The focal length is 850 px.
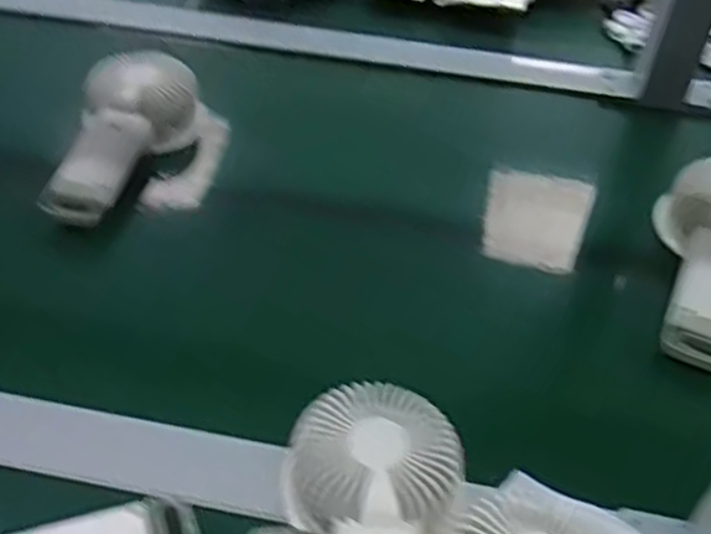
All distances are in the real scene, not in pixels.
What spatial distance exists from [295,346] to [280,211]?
178 millimetres

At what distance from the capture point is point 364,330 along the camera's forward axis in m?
1.038

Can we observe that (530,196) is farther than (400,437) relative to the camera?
Yes

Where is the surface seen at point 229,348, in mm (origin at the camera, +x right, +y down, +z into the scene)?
(-153, 100, 1027)

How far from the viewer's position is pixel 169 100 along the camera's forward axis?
0.629 m

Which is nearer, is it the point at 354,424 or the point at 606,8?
the point at 354,424

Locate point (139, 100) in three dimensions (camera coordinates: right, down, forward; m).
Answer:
(-0.157, -0.121, 0.613)

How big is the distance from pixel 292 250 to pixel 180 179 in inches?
13.02

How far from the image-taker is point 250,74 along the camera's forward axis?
862mm

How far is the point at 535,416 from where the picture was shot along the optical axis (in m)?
0.942

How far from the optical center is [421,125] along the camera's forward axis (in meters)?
0.961

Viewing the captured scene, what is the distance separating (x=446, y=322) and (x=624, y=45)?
408 mm

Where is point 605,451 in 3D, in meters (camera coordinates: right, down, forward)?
(0.260, 0.192, 0.887)

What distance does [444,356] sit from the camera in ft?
3.426

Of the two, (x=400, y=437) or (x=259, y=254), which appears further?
(x=259, y=254)

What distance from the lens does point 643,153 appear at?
0.743m

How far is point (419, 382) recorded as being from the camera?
1044 mm

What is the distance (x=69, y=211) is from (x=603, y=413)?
57.7 cm

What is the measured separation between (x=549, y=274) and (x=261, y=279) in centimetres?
34.2

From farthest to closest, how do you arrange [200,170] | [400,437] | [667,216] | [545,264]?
[545,264] > [200,170] > [667,216] > [400,437]

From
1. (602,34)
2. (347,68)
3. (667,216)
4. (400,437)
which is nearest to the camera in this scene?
(400,437)

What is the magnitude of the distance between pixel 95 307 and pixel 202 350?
13.4 centimetres

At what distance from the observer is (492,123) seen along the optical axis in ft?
3.159
